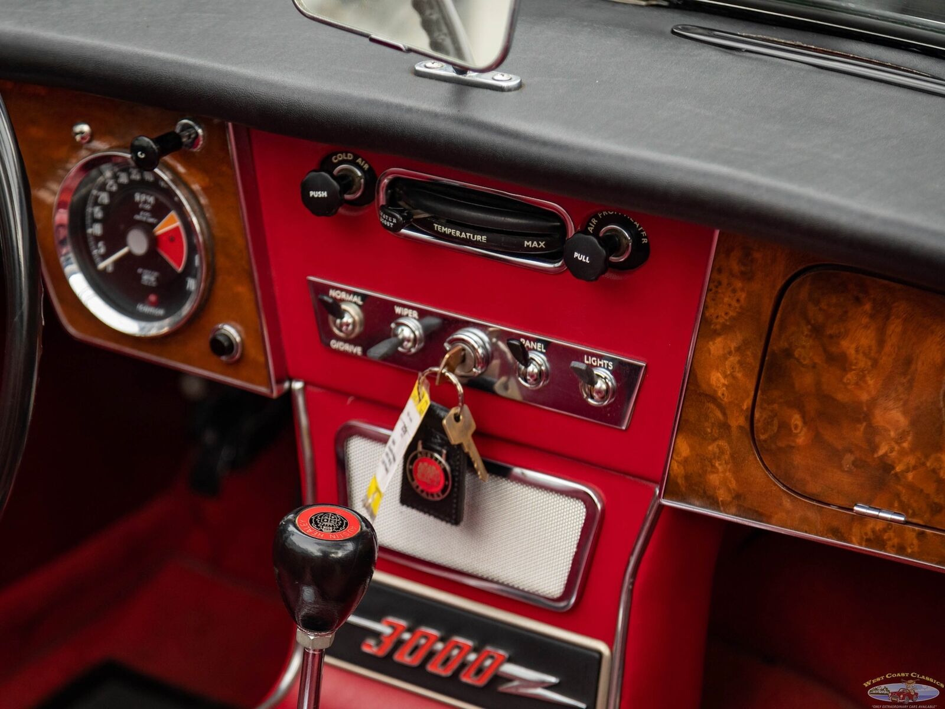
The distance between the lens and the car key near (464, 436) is 84.0 centimeters.
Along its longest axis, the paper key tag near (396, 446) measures 8.7 centimeters.
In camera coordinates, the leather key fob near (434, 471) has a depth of 87.3 centimeters.
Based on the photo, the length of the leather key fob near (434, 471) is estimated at 7.1 centimeters.
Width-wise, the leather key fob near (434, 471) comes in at 3.9 centimeters.
